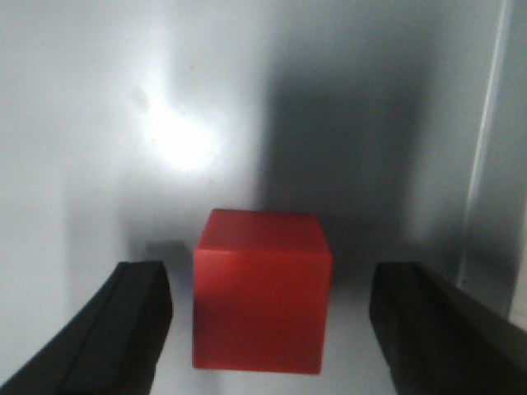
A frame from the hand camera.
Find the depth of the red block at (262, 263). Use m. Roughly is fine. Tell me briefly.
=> About 0.11 metres from the camera.
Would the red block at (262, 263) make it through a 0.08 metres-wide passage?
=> Yes.
